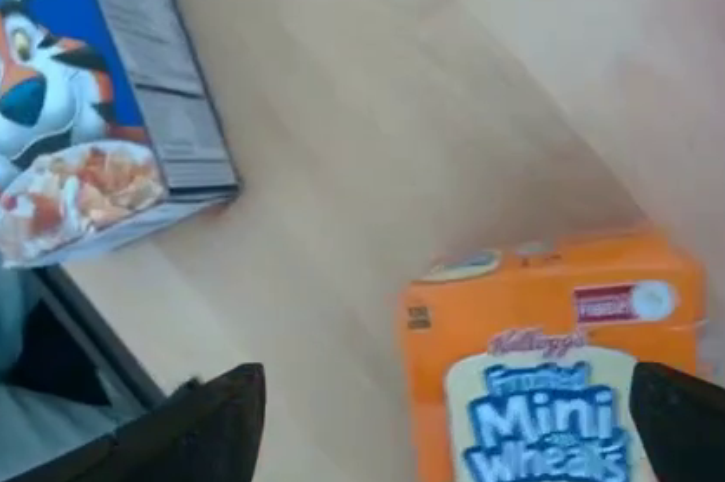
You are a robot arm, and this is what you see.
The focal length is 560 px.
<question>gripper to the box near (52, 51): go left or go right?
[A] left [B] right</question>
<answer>[A]</answer>
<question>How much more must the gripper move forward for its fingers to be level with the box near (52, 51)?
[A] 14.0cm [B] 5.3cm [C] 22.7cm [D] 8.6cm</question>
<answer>[D]</answer>
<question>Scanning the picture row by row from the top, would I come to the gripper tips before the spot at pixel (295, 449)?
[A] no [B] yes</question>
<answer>[B]</answer>
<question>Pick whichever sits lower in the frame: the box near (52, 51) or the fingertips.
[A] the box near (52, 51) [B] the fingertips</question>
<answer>[B]</answer>
